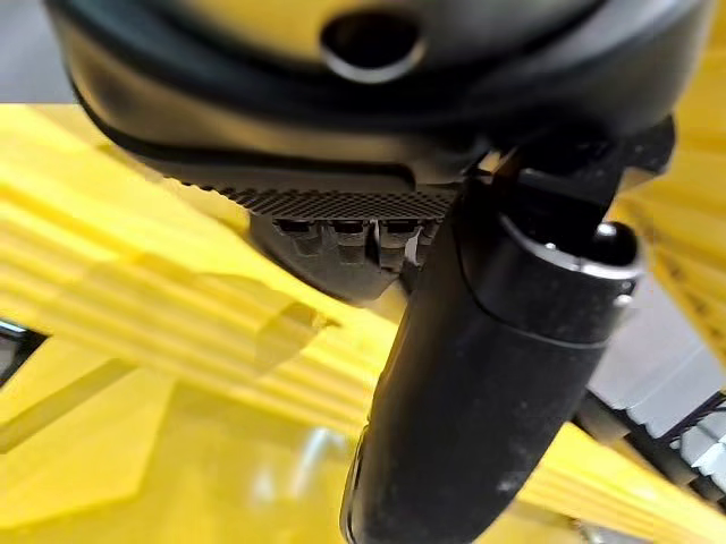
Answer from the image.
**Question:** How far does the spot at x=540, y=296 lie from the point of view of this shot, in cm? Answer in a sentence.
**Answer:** The camera sees the spot at x=540, y=296 at a depth of 6 centimeters.

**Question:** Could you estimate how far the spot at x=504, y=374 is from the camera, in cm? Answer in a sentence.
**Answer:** The spot at x=504, y=374 lies at roughly 7 centimeters from the camera.

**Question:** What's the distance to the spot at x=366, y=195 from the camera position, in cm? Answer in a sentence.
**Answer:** The spot at x=366, y=195 appears at a camera distance of 7 centimeters.

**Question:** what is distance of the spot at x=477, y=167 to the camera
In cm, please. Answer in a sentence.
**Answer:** From where the picture was taken, the spot at x=477, y=167 is about 6 centimeters away.

